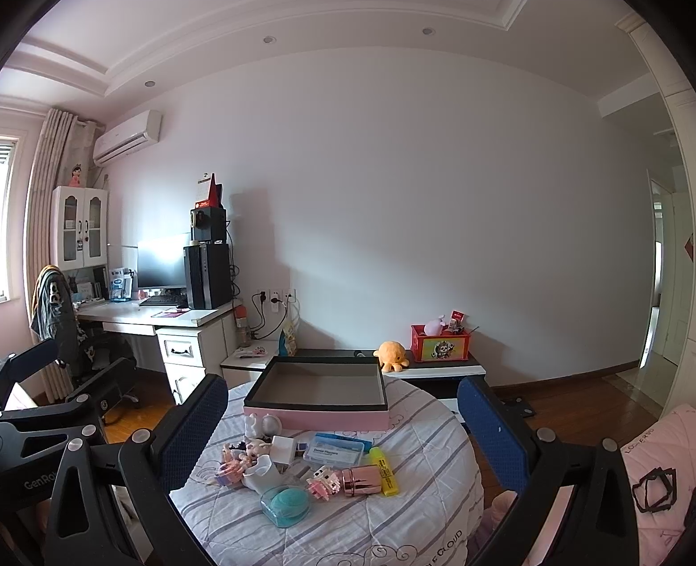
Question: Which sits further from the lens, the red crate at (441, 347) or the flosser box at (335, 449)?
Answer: I think the red crate.

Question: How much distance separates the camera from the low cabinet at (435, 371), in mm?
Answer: The camera is 1349 mm from the low cabinet at (435, 371).

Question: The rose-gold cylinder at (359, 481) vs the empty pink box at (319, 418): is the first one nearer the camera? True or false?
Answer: True

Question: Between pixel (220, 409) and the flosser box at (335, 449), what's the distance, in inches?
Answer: roughly 13.7 in

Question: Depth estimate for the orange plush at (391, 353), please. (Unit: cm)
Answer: 140.5 cm.

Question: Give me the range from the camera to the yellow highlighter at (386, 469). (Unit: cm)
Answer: Roughly 34.3 cm from the viewpoint.

